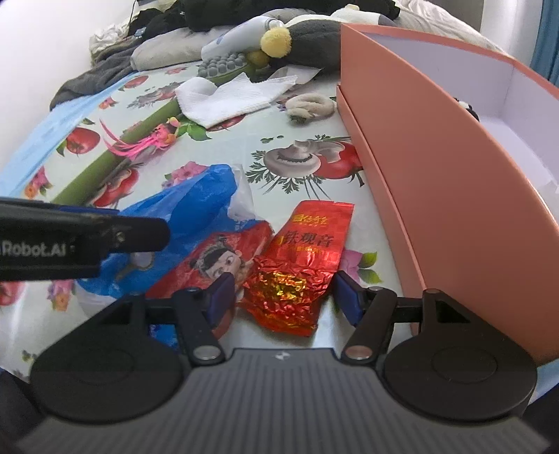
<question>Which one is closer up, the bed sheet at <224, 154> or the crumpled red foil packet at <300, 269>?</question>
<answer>crumpled red foil packet</answer>
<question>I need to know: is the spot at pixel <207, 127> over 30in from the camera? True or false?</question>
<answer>false</answer>
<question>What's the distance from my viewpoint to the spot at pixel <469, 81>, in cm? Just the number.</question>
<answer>27.7</answer>
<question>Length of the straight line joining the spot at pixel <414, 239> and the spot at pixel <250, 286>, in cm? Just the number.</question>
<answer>10.0</answer>
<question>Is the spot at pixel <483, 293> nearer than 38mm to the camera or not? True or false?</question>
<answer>false</answer>
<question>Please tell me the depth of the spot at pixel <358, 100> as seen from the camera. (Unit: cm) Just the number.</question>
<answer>23.5</answer>
